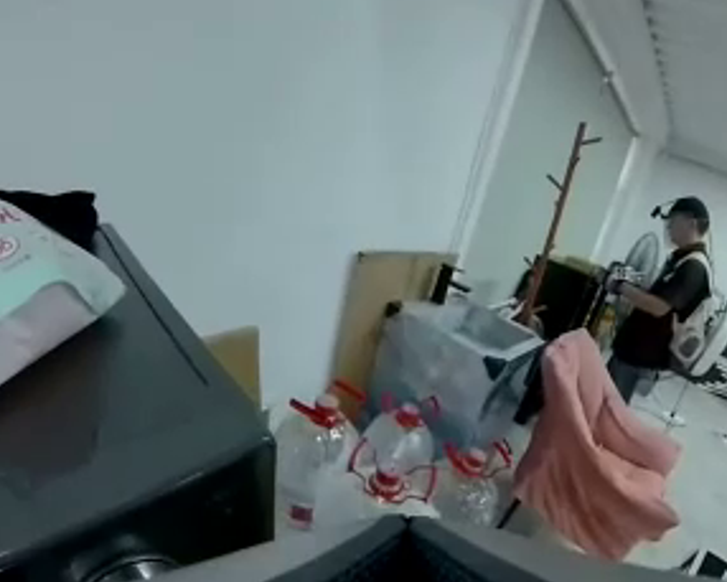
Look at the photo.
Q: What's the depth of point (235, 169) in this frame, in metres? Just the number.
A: 0.885
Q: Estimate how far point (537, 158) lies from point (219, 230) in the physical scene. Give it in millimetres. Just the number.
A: 2115
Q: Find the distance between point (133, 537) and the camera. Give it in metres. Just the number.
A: 0.143
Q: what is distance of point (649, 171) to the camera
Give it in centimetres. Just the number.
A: 401.0
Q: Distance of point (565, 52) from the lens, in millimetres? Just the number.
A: 2049
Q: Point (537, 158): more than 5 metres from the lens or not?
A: nope
